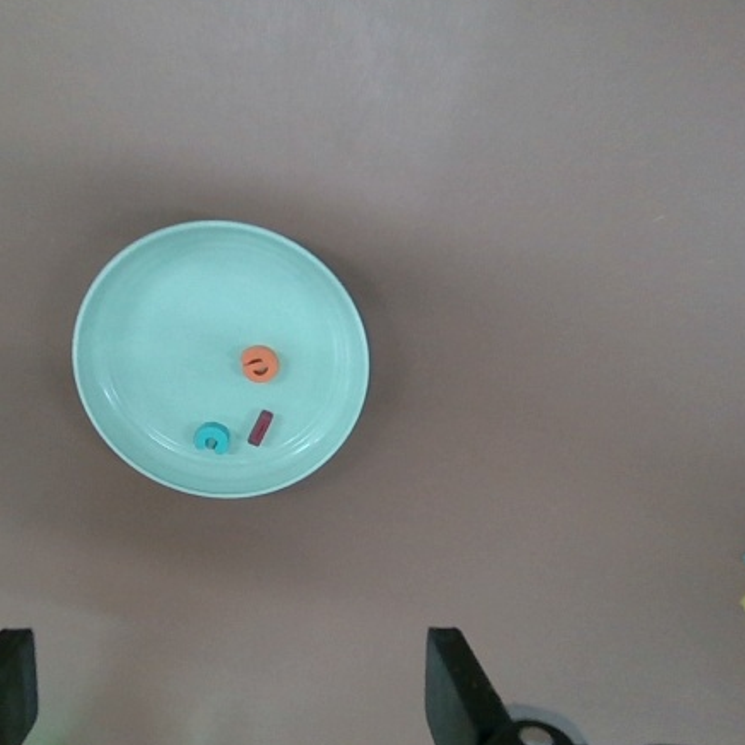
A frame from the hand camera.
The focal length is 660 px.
Query: what sideways move puts the gripper in line with the green plate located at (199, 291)? Measure in centimetres.
Result: 4 cm left
Query: In the gripper frame, where vertically is the green plate compared with the gripper's line of pointing? Measure in centimetres.
Result: 10 cm up
Query: What is the forward (approach-axis) distance from the jaw tips to the green plate? Measure in centimetres.
Result: 29 cm
